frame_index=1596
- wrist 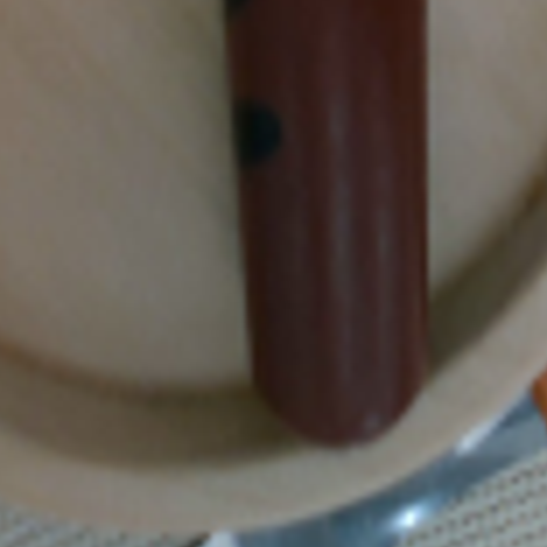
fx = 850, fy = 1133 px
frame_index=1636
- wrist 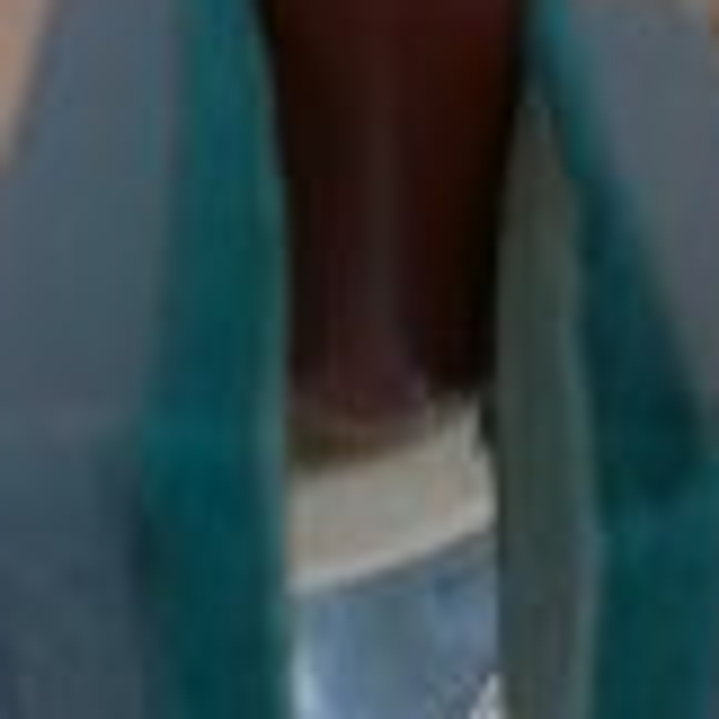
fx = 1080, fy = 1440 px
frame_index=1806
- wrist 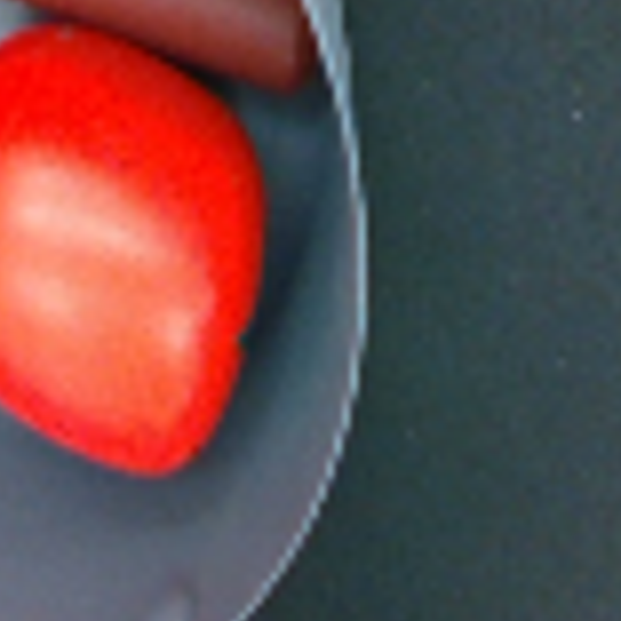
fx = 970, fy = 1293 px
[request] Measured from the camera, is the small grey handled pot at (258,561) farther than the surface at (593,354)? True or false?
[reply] False
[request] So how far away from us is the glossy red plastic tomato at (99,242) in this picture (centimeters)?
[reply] 16.0
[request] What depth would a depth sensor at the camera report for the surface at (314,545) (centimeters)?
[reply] 23.2
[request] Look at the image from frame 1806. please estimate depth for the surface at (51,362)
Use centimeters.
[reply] 16.4
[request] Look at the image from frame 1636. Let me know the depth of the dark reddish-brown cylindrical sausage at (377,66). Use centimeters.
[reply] 6.4
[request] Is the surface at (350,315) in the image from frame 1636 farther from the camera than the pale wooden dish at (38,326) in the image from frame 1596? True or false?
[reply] False
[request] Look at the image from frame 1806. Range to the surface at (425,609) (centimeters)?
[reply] 23.2
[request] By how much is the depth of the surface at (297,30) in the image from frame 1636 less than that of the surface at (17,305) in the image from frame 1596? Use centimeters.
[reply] 2.9
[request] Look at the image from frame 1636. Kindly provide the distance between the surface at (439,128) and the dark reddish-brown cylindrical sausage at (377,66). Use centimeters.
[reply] 0.5
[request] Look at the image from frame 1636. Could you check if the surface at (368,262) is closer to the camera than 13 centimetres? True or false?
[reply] True
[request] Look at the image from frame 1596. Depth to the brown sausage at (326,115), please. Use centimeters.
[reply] 7.8
